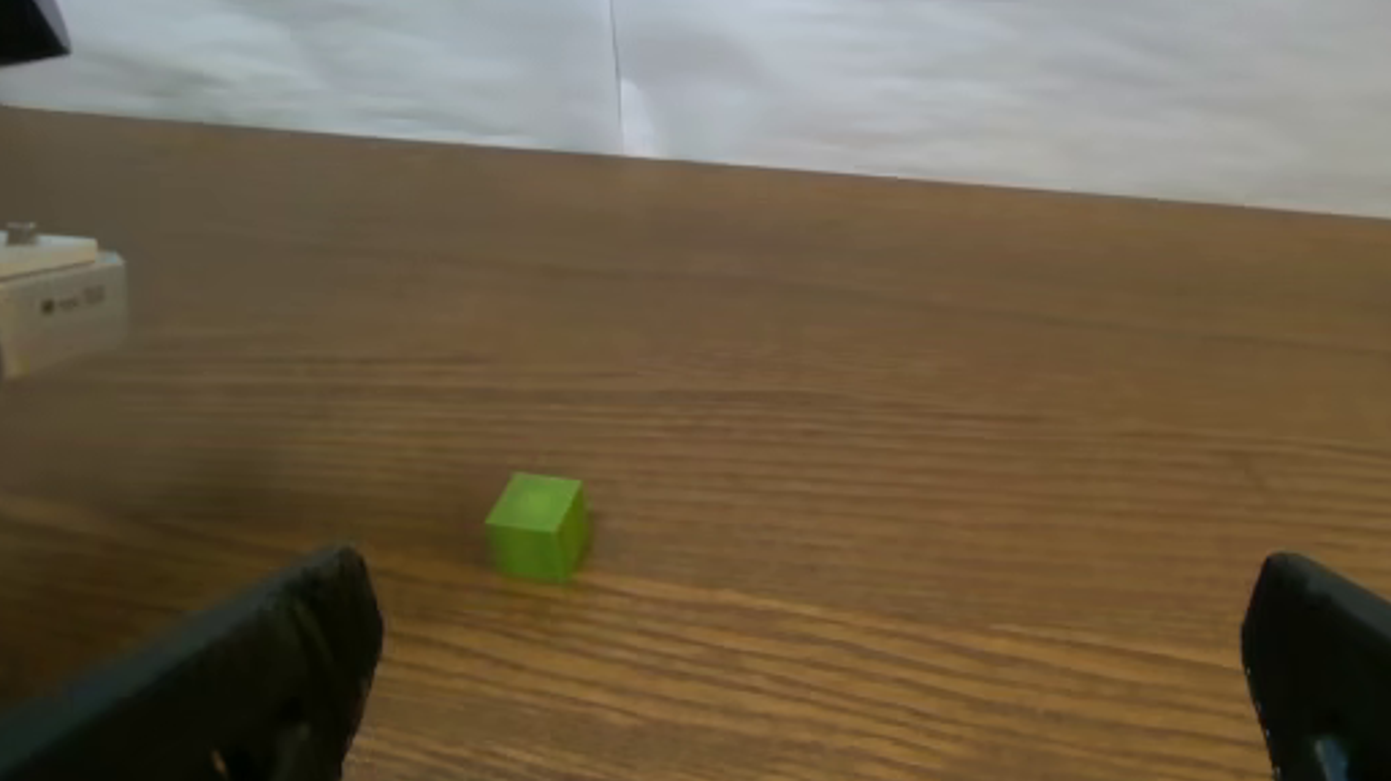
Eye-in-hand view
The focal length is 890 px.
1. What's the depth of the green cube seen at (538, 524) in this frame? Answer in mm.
304mm
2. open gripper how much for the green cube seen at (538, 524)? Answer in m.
0.04m
